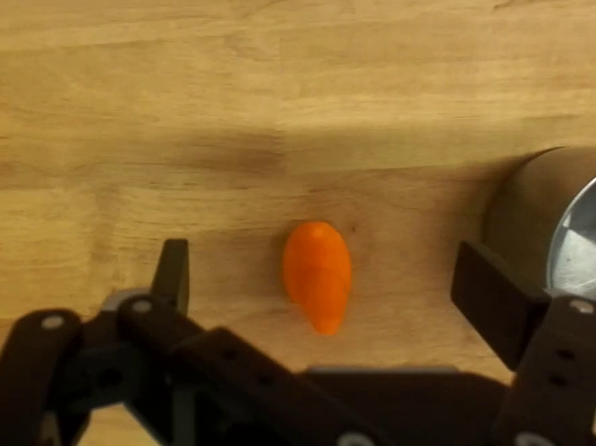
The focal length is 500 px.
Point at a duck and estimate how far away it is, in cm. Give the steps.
Pixel: (318, 270)
Edge pixels: (316, 221), (316, 331)
Apparent span = 331 - 221 = 110 px
Real span ~ 5.8 cm
Distance = focal length * real span / apparent span = 500 * 5.8 / 110 = 26.4 cm
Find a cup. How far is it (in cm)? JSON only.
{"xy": [525, 209], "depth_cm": 23.1}
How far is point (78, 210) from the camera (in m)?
0.285
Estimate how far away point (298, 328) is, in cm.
28.7
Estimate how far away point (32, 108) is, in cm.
27.7
